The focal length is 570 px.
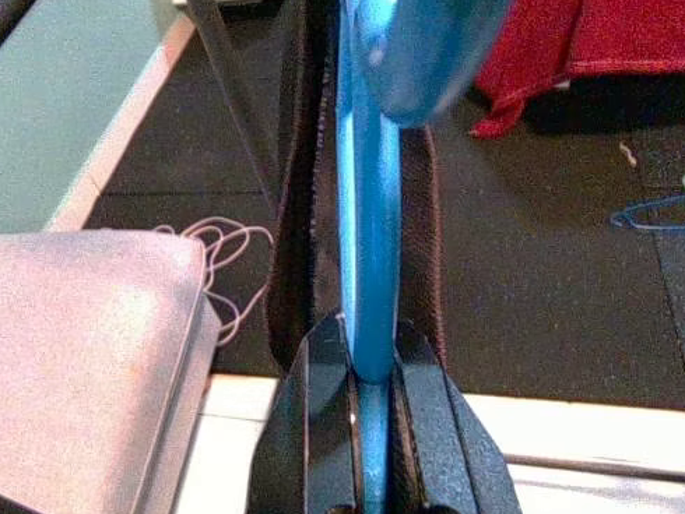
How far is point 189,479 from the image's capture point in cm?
91.5

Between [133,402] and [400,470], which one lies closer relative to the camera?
[400,470]

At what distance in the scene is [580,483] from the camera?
0.799 meters

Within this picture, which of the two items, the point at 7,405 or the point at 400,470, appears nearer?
the point at 400,470

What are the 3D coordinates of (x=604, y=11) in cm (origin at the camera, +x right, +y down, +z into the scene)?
(46.2, -43.4, 100.6)

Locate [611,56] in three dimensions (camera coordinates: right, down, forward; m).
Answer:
(0.498, -0.373, 1.059)

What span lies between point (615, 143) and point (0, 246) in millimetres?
1219

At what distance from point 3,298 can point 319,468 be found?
2.778ft

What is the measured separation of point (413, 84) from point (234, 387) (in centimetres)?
100.7

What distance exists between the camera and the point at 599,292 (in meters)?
0.997

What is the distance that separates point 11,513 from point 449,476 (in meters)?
0.165

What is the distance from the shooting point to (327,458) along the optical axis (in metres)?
0.069

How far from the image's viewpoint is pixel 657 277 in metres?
1.004

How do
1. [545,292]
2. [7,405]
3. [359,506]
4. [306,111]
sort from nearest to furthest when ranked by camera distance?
[359,506]
[306,111]
[7,405]
[545,292]

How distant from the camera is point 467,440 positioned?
2.94 inches

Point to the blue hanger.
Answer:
[369,236]

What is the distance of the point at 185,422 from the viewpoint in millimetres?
814

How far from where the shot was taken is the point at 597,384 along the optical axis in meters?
0.888
